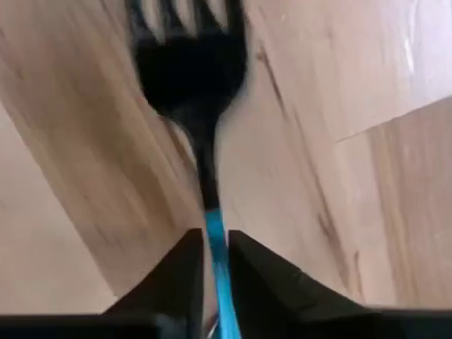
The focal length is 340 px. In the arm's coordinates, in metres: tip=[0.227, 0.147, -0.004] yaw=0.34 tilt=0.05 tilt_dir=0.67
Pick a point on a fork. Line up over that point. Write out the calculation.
Fork: pixel (208, 152)
Where the gripper would land: (216, 230)
Error right in the picture ≈ -0.004 m
Error up in the picture ≈ 0.029 m
Picture right, in the arm's axes = (cos(yaw), sin(yaw)) = (cos(0.34), sin(0.34)) = (0.943, 0.333)
Picture up, in the arm's axes = (-sin(yaw), cos(yaw)) = (-0.333, 0.943)
Move = error right × picture right + error up × picture up = -0.004 × (0.943, 0.333) + 0.029 × (-0.333, 0.943) = (-0.013, 0.026) m
Goal = tip + move = (0.227, 0.147) + (-0.013, 0.026) = (0.214, 0.173) m
Distance to move = √((-0.013)² + 0.026²) = 0.029 m
Lined up already (within 0.02 m)? 0.029 ≥ 0.02, so no
